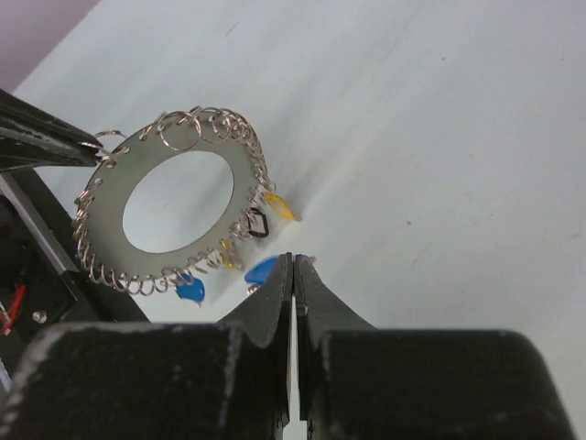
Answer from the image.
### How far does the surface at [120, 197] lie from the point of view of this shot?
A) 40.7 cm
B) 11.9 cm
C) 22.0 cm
C

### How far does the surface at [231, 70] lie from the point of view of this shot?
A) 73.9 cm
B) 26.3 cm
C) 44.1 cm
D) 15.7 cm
C

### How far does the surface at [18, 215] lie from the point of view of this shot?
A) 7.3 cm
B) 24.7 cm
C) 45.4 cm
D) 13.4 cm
C

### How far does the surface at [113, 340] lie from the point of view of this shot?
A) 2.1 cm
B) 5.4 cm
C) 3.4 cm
C

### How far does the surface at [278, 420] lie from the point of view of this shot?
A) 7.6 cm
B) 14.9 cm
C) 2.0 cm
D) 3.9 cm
A

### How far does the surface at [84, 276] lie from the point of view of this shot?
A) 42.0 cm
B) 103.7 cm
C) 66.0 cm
A

